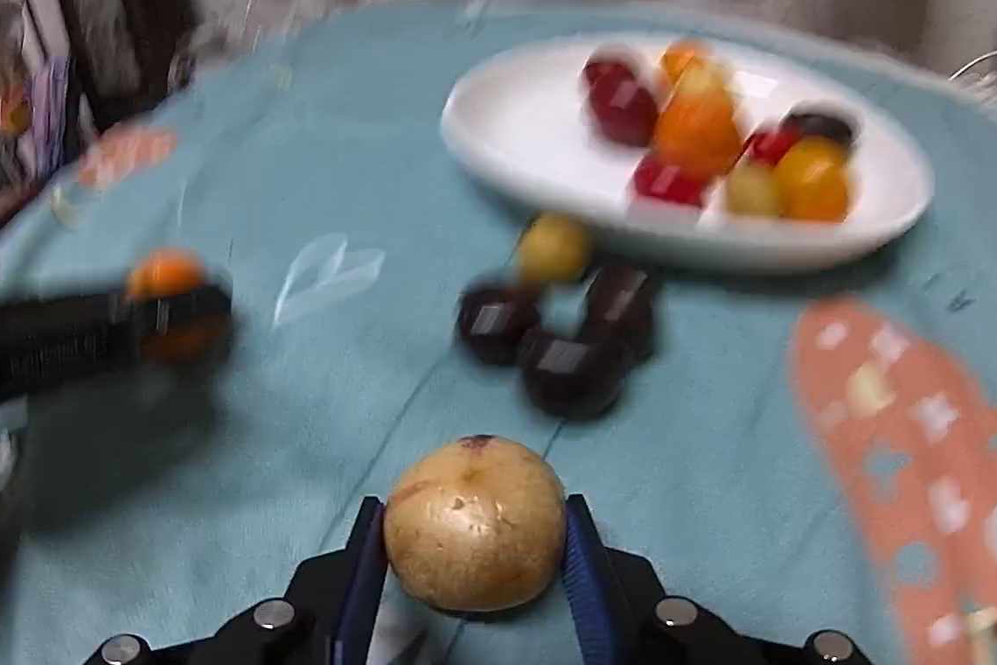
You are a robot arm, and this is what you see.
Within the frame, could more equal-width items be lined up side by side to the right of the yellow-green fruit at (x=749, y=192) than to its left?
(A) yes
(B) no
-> B
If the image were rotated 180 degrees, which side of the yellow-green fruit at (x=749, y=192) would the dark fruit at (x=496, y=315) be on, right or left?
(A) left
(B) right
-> B
